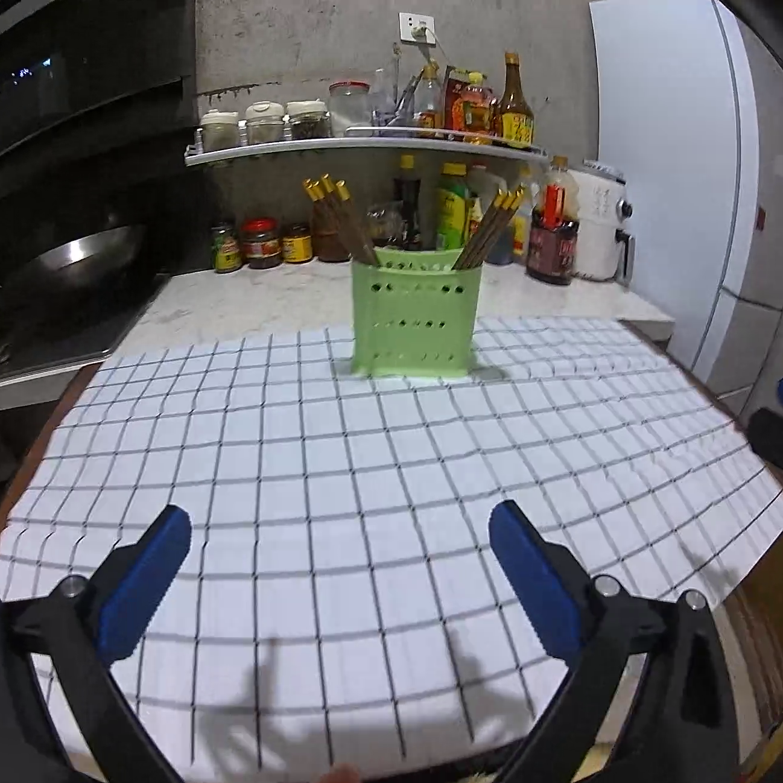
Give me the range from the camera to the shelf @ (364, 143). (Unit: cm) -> ~60.4 centimeters
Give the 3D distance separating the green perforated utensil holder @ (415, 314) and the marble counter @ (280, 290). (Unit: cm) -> ~38.2 centimeters
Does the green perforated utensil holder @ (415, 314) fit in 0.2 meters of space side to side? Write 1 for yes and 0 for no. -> 1
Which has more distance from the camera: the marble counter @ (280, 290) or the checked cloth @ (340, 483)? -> the marble counter
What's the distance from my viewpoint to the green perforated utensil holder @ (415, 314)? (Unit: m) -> ~0.378 meters
